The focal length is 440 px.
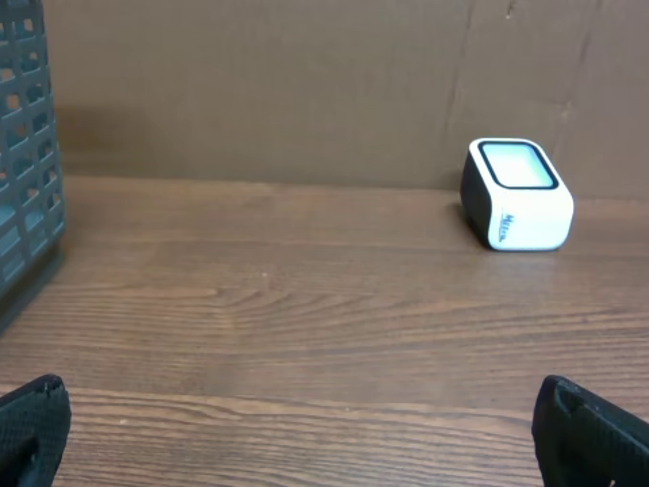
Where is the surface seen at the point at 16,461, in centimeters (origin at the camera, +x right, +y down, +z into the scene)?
(-5.7, 4.0, 7.7)

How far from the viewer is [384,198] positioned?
59.6 centimetres

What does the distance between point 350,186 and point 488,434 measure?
0.403 metres

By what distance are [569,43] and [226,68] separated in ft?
1.386

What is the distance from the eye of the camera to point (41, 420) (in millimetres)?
82

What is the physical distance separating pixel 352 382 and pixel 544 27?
48.0 centimetres

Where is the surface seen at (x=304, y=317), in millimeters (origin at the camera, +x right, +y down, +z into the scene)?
(-17, 63, 376)

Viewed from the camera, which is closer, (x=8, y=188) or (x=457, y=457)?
(x=457, y=457)

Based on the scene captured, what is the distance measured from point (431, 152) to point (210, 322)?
1.301 feet

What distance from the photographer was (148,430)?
10.54 inches

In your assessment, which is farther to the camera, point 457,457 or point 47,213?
point 47,213

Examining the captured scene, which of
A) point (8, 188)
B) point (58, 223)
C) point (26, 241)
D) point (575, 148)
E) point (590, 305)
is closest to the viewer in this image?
point (8, 188)

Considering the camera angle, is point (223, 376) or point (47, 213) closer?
point (223, 376)

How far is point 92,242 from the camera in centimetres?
45.6

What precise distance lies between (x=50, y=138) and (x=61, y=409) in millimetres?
344

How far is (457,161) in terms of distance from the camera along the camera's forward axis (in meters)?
0.616

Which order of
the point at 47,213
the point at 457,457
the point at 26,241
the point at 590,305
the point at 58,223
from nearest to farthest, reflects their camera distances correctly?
1. the point at 457,457
2. the point at 26,241
3. the point at 47,213
4. the point at 58,223
5. the point at 590,305

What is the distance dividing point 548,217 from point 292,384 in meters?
0.332

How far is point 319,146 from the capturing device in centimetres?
61.2

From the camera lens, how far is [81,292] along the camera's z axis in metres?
0.382

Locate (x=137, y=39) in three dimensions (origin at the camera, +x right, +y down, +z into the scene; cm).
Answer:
(-24.2, -26.3, 55.0)

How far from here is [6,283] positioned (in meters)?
0.312

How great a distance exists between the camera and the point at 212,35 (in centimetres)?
54.5
